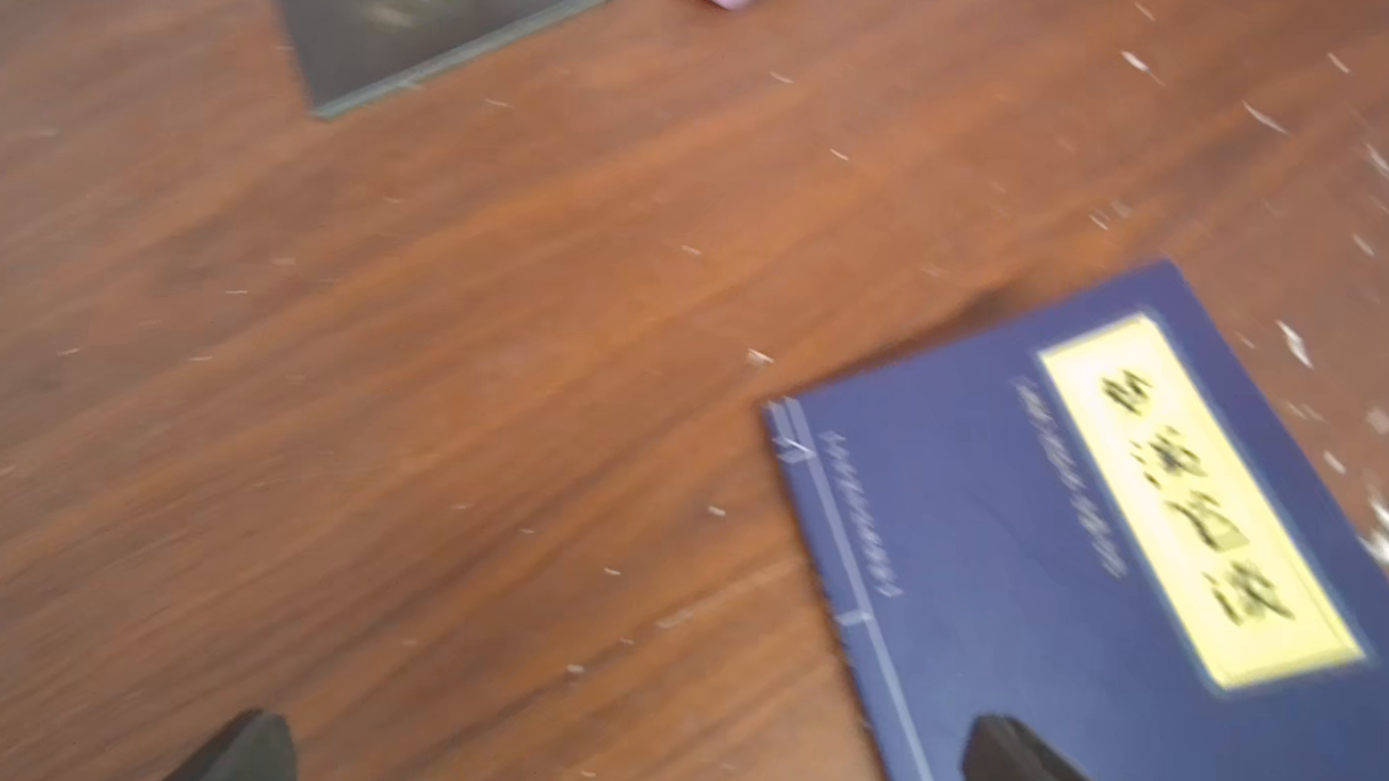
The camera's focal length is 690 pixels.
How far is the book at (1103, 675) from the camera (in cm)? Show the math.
Actual size ≈ 15.8 cm
Edges: (881, 755), (1385, 574)
Size in pixels = √((1385 − 881)² + (755 − 574)²) = 536 px
Distance = focal length × actual size ÷ size in pixels = 690 × 15.8 ÷ 536 = 20.3 cm
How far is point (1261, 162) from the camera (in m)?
0.265
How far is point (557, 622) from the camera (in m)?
0.220
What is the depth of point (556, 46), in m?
0.308
